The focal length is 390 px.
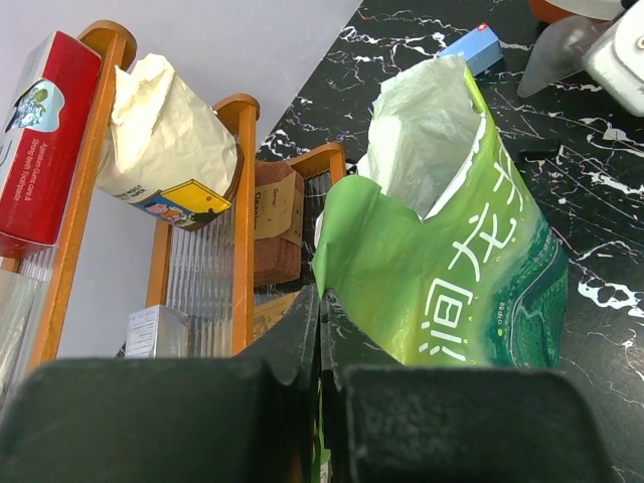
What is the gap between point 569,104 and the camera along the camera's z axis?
0.412 meters

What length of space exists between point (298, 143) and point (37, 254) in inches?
15.88

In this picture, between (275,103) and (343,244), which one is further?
(275,103)

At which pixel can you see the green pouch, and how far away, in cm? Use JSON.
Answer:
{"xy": [458, 273], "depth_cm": 20.6}

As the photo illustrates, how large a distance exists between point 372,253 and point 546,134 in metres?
0.352

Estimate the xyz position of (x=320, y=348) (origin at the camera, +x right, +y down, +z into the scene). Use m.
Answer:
(-0.001, 0.024, 0.091)

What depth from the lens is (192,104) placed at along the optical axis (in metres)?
0.349

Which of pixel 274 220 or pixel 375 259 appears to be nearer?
pixel 375 259

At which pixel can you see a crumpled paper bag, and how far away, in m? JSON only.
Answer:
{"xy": [166, 141], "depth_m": 0.329}

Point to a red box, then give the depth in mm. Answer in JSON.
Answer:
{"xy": [45, 132], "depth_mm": 297}

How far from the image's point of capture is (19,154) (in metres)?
0.279

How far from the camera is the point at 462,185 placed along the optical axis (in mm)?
190

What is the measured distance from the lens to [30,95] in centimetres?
30.8

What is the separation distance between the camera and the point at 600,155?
37.9 cm

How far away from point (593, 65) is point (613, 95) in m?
0.017

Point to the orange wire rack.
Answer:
(243,201)

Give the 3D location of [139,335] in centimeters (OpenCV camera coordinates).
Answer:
(-16.6, 8.2, 35.2)

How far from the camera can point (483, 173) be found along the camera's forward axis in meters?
0.198

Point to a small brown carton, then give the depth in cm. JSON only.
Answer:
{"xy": [277, 226], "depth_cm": 47.3}

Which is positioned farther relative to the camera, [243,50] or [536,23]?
[243,50]

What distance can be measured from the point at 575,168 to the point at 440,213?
0.288 m

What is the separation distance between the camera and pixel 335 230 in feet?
0.480
